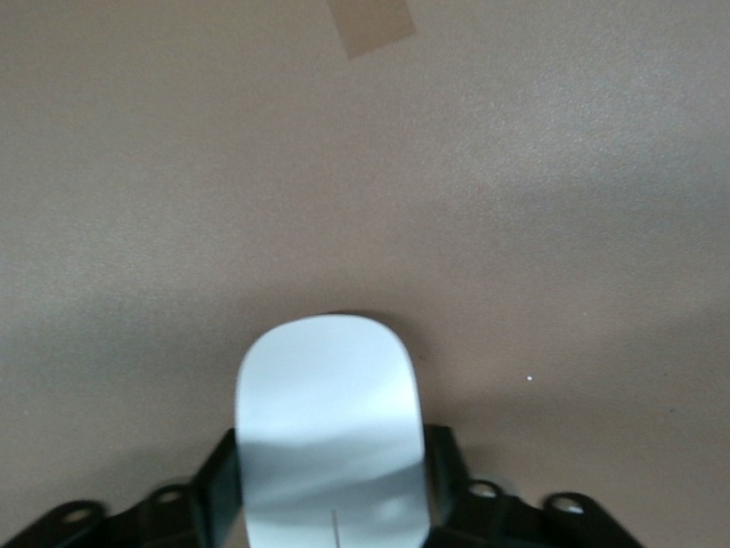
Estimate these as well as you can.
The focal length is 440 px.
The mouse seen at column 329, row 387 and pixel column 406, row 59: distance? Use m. around 0.106 m
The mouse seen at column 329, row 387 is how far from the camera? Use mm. around 138 mm
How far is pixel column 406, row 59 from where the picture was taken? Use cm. around 13.9 cm
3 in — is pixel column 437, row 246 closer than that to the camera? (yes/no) no
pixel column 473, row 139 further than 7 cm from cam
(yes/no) yes
